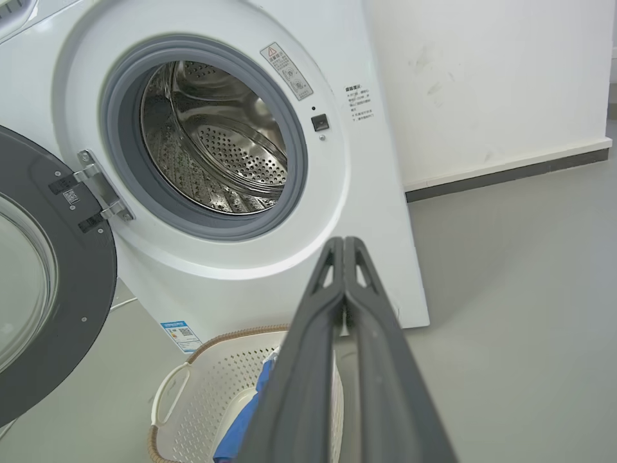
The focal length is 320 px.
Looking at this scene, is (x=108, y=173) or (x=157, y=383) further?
(x=157, y=383)

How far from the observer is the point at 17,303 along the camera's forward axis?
504 millimetres

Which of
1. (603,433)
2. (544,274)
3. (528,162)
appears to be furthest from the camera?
(528,162)

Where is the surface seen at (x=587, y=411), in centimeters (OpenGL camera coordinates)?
(43.0, -28.1, -43.9)

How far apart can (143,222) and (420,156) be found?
0.843 metres

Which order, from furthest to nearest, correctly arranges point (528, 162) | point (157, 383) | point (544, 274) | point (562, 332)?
point (528, 162)
point (157, 383)
point (544, 274)
point (562, 332)

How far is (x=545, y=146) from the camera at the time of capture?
0.944m

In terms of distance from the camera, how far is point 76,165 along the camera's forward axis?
0.584 metres

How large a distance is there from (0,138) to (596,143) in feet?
4.707

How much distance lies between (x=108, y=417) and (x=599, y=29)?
1619 mm

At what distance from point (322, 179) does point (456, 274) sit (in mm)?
477

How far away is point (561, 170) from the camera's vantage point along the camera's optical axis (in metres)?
0.974

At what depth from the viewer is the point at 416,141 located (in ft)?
3.364

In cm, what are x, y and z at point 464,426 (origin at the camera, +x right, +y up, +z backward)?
(25.7, -32.1, -49.6)

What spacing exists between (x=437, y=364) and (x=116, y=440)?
71.7 centimetres

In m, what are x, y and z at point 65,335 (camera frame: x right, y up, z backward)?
(-0.399, -0.171, -0.550)

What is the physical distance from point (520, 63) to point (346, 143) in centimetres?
75.0

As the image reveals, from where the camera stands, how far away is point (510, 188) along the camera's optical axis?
3.258 feet

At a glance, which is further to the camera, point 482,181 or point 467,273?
point 482,181

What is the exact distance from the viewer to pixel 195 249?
2.135 feet

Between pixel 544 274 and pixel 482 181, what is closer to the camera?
pixel 544 274

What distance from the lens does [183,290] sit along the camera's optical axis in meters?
0.698

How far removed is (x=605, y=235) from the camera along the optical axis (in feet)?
2.281
